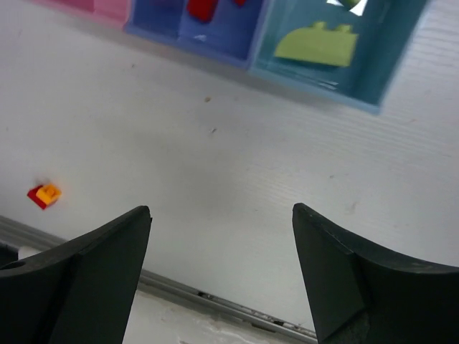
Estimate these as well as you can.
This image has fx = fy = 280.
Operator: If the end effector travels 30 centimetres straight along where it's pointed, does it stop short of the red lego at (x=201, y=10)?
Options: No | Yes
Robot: No
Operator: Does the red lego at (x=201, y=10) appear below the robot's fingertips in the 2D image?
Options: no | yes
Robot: no
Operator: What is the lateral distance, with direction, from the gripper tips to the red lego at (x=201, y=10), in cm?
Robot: Left: 1.5 centimetres
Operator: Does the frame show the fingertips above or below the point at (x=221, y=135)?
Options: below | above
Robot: below
